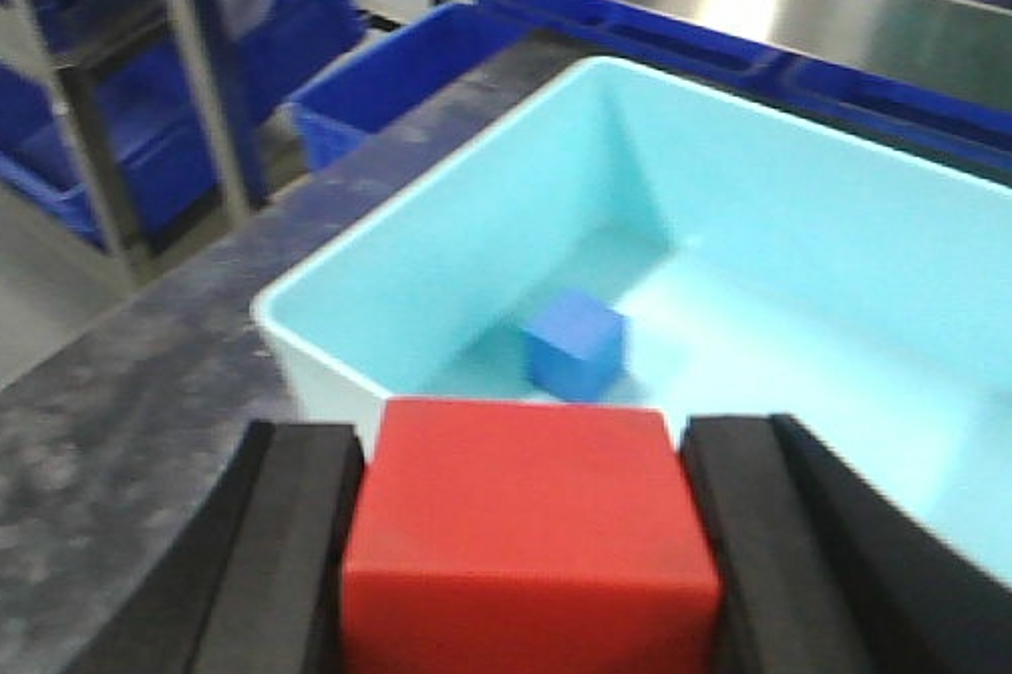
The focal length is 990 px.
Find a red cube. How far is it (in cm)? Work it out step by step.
Position in the image: (532, 578)
Opposite edges: (345, 564), (713, 564)
Apparent size = 713 - 345 = 368 px
True size: about 3.4 cm
Depth = focal length * true size / apparent size = 990 * 3.4 / 368 = 9.1 cm
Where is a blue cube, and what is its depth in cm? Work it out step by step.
Position in the image: (578, 332)
Opposite edges: (526, 346), (624, 346)
Apparent size = 624 - 526 = 98 px
True size: about 4.4 cm
Depth = focal length * true size / apparent size = 990 * 4.4 / 98 = 44.4 cm
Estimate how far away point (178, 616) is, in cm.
8.2
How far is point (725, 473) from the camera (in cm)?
10.6
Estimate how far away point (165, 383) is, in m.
0.470
